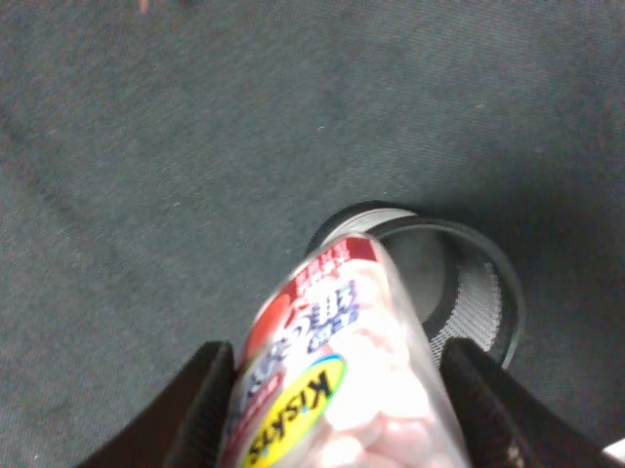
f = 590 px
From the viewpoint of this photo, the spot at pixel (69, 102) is 30.3 cm away.
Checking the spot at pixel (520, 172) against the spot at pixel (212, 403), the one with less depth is the spot at pixel (212, 403).
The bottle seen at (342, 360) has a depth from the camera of 9.2 cm.
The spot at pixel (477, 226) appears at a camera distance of 33.5 cm.
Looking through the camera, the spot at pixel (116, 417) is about 33.2 cm away.
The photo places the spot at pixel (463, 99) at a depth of 32.3 cm.
